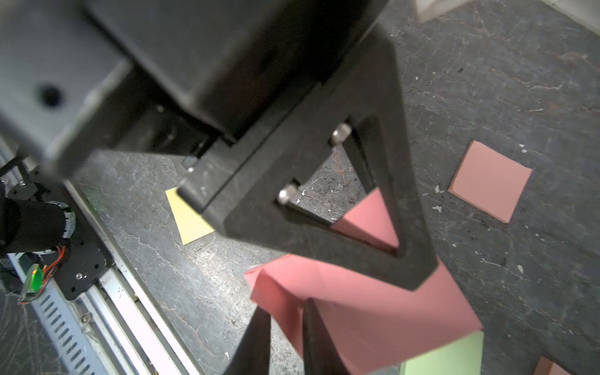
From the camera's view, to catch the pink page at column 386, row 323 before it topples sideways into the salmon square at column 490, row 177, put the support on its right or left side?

right

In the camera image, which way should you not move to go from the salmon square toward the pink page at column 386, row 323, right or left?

right

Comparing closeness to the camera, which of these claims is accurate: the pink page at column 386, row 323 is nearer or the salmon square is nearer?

the pink page is nearer

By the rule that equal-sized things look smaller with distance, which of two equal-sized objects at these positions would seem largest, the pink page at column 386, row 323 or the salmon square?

the pink page

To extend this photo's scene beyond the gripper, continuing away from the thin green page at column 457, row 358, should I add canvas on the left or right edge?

left

